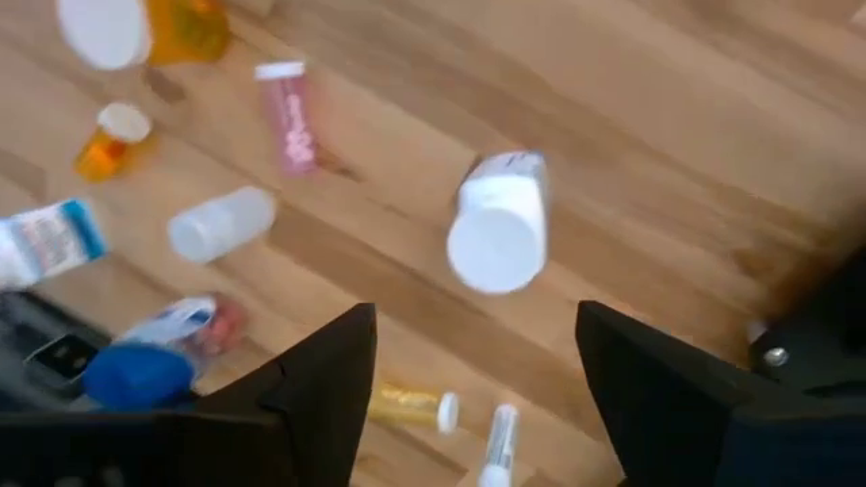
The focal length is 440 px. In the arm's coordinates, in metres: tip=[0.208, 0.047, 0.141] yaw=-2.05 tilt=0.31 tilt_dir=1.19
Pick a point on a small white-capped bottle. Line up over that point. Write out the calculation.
Small white-capped bottle: pixel (504, 432)
Going straight down, the gripper lands at: (523, 230)
Gap right in the picture ≈ -0.011 m
Gap up in the picture ≈ -0.176 m
Picture right, in the arm's axes = (cos(yaw), sin(yaw)) = (cos(-2.05), sin(-2.05)) = (-0.461, -0.887)
Picture up, in the arm's axes = (-sin(yaw), cos(yaw)) = (0.887, -0.461)
Move = gap right * picture right + gap up * picture up = -0.011 * (-0.461, -0.887) + (-0.176) * (0.887, -0.461) = (-0.151, 0.091) m
New position = tip + move = (0.208, 0.047) + (-0.151, 0.091) = (0.057, 0.138) m
Distance to move = sqrt((-0.151)^2 + 0.091^2) = 0.176 m
Already lined up (within 0.02 m)? 0.176 >= 0.02, so no
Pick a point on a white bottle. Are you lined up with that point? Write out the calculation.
White bottle: pixel (52, 241)
Going straight down, the gripper lands at: (523, 230)
Gap right in the picture ≈ -0.336 m
Gap up in the picture ≈ -0.058 m
Picture right, in the arm's axes = (cos(yaw), sin(yaw)) = (cos(-2.05), sin(-2.05)) = (-0.461, -0.887)
Picture up, in the arm's axes = (-sin(yaw), cos(yaw)) = (0.887, -0.461)
Move = gap right * picture right + gap up * picture up = -0.336 * (-0.461, -0.887) + (-0.058) * (0.887, -0.461) = (0.103, 0.325) m
New position = tip + move = (0.208, 0.047) + (0.103, 0.325) = (0.311, 0.372) m
Distance to move = sqrt(0.103^2 + 0.325^2) = 0.341 m
Lined up (within 0.02 m)? 0.341 >= 0.02, so no
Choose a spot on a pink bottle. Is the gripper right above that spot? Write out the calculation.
Pink bottle: pixel (278, 75)
Going straight down, the gripper lands at: (523, 230)
Gap right in the picture ≈ -0.149 m
Gap up in the picture ≈ 0.054 m
Picture right, in the arm's axes = (cos(yaw), sin(yaw)) = (cos(-2.05), sin(-2.05)) = (-0.461, -0.887)
Picture up, in the arm's axes = (-sin(yaw), cos(yaw)) = (0.887, -0.461)
Move = gap right * picture right + gap up * picture up = -0.149 * (-0.461, -0.887) + 0.054 * (0.887, -0.461) = (0.117, 0.107) m
New position = tip + move = (0.208, 0.047) + (0.117, 0.107) = (0.325, 0.154) m
Distance to move = sqrt(0.117^2 + 0.107^2) = 0.159 m
Lined up (within 0.02 m)? 0.159 >= 0.02, so no
